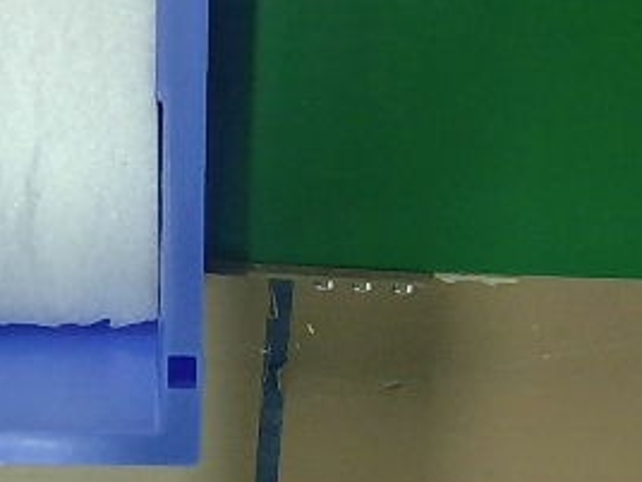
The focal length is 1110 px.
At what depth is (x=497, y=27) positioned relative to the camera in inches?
15.53

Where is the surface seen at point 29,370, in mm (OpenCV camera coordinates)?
(-102, 45, 380)

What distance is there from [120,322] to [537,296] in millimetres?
178

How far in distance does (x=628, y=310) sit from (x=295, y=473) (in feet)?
0.514

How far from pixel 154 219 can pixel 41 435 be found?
12.2 centimetres

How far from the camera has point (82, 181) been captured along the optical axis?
41.7 centimetres

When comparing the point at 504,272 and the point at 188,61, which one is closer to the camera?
the point at 188,61

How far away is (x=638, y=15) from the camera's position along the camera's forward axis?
1.316ft

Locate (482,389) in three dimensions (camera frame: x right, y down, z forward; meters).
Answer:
(0.068, 0.064, 0.490)

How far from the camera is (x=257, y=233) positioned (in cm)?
39.2

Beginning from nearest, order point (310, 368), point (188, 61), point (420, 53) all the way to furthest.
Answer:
1. point (188, 61)
2. point (420, 53)
3. point (310, 368)

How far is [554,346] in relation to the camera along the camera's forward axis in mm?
491

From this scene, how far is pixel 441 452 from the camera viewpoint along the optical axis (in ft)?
1.613

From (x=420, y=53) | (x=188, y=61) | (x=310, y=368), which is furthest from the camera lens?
(x=310, y=368)

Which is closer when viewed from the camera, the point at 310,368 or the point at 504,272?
the point at 504,272

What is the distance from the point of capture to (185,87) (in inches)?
12.40

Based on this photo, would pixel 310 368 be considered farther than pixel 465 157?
Yes

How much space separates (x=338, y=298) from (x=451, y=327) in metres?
0.050

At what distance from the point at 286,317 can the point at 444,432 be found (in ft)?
0.282

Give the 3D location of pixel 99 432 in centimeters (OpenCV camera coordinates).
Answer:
(-6.6, 5.8, 32.8)

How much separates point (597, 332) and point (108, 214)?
0.707ft

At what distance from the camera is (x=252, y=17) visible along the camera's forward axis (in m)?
0.382

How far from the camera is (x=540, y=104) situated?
0.400 metres
